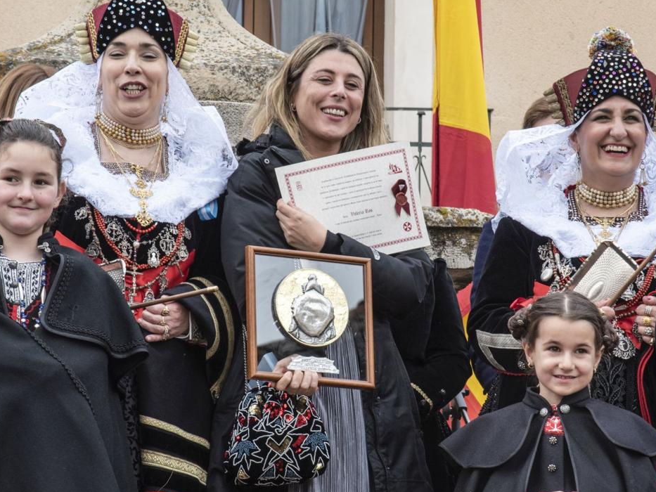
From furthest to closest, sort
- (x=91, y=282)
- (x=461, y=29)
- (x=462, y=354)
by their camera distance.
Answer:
(x=461, y=29) > (x=462, y=354) > (x=91, y=282)

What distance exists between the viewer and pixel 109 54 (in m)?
7.80

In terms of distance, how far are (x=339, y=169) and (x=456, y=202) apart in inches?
152

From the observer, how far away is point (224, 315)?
7490mm

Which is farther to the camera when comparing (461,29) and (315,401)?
(461,29)

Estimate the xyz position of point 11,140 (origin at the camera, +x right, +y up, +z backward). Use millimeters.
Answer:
(-846, 281, -6950)

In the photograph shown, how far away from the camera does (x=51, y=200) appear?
692 centimetres

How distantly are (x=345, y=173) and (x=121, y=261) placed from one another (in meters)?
0.76

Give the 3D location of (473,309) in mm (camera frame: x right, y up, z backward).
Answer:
(452, -197, -8065)

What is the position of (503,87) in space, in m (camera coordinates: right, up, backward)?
(1.31, 1.18, -19.42)

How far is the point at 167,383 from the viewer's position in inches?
286

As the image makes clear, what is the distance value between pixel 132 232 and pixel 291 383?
2.84 ft

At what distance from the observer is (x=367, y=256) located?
7.42 m

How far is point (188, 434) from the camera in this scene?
23.8ft

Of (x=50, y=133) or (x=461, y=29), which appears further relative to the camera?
(x=461, y=29)

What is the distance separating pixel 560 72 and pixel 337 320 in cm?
1266

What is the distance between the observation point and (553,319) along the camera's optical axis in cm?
717

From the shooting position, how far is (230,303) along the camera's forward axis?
298 inches

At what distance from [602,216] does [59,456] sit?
2.32 meters

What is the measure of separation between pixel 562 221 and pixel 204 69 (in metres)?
2.27

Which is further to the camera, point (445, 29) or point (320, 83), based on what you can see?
point (445, 29)

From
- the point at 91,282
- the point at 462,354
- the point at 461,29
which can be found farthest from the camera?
the point at 461,29

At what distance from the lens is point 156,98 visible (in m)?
7.83
